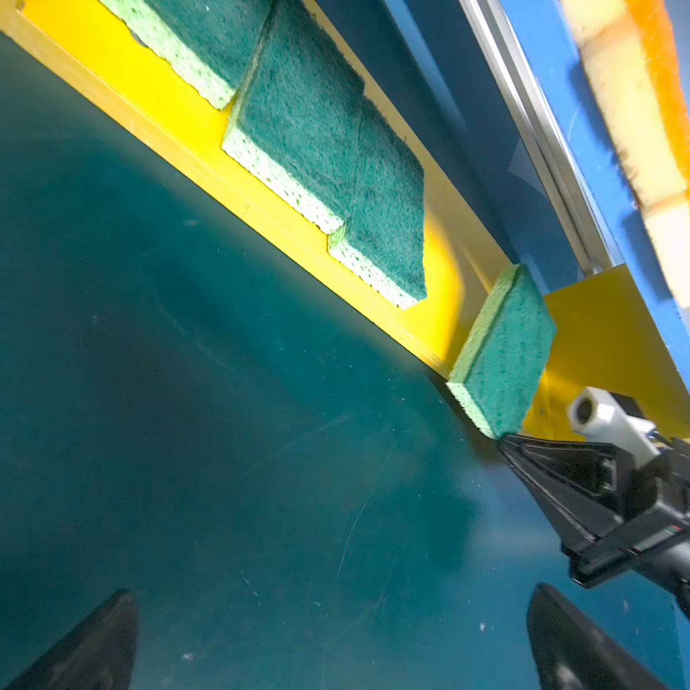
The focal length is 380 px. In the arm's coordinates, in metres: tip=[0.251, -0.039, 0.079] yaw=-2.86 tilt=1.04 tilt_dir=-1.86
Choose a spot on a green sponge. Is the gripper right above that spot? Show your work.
Green sponge: pixel (503, 357)
Where the gripper would land: (195, 583)
Offset right in the picture: about 0.188 m
Offset up in the picture: about 0.122 m
Picture right, in the arm's axes = (cos(yaw), sin(yaw)) = (cos(-2.86), sin(-2.86)) = (-0.961, -0.278)
Picture up, in the arm's axes = (-sin(yaw), cos(yaw)) = (0.278, -0.961)
Move = offset right * picture right + offset up * picture up = 0.188 * (-0.961, -0.278) + 0.122 * (0.278, -0.961) = (-0.147, -0.170) m
Goal = tip + move = (0.251, -0.039) + (-0.147, -0.170) = (0.104, -0.209) m
Distance to move = sqrt((-0.147)^2 + (-0.170)^2) = 0.225 m
Lined up (within 0.02 m)? 0.225 >= 0.02, so no
